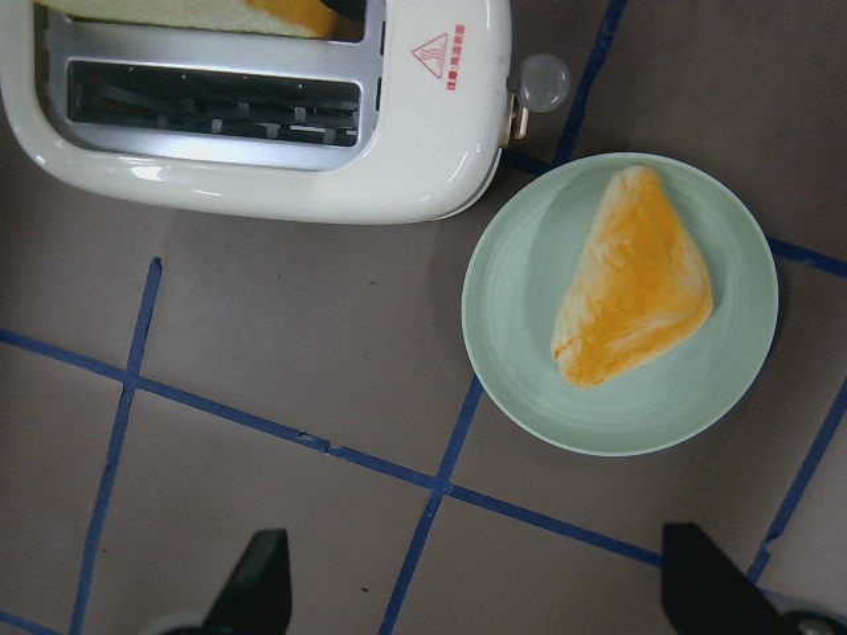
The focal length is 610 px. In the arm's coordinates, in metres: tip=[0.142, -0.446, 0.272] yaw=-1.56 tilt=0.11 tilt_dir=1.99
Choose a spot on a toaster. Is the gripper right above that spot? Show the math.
Toaster: at (265, 119)
Where the gripper would land: (481, 353)
Error right in the picture ≈ -0.100 m
Error up in the picture ≈ 0.135 m
Picture right, in the arm's axes = (cos(yaw), sin(yaw)) = (cos(-1.56), sin(-1.56)) = (0.011, -1.000)
Picture up, in the arm's axes = (-sin(yaw), cos(yaw)) = (1.000, 0.011)
Move = error right × picture right + error up × picture up = -0.100 × (0.011, -1.000) + 0.135 × (1.000, 0.011) = (0.134, 0.101) m
Target = tip + move = (0.142, -0.446) + (0.134, 0.101) = (0.276, -0.345) m
Distance to move = √(0.134² + 0.101²) = 0.168 m
Lined up (within 0.02 m)? 0.168 ≥ 0.02, so no
